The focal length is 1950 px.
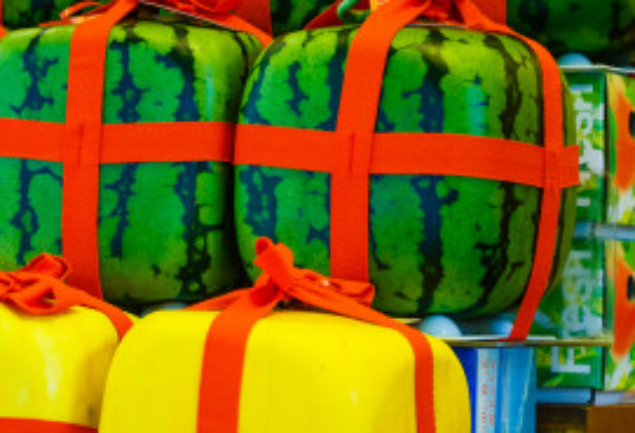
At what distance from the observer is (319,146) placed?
7.03ft

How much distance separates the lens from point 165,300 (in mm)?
2293

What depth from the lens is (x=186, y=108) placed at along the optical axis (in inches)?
87.9

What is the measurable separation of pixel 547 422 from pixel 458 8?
1.80 feet

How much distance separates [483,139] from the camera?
6.99ft

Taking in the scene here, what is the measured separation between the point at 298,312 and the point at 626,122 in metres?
0.71

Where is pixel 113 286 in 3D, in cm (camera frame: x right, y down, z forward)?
(-24, 8, 228)

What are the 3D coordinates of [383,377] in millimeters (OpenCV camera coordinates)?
(62, 153, 1861)

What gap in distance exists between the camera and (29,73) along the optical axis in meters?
2.27

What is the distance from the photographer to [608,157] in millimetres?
2443

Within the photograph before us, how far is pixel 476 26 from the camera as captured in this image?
7.28 feet

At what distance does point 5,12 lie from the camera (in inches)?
102

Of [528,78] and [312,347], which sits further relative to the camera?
[528,78]

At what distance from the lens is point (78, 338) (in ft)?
6.64

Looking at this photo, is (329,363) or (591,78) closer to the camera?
(329,363)

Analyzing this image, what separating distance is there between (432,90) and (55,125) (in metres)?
0.45

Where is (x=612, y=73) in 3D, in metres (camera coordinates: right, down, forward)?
(0.36, -0.18, 2.44)

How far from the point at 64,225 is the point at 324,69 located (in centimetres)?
36

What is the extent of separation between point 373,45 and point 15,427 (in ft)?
1.86

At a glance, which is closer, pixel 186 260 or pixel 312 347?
pixel 312 347

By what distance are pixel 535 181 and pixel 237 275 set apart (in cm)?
37
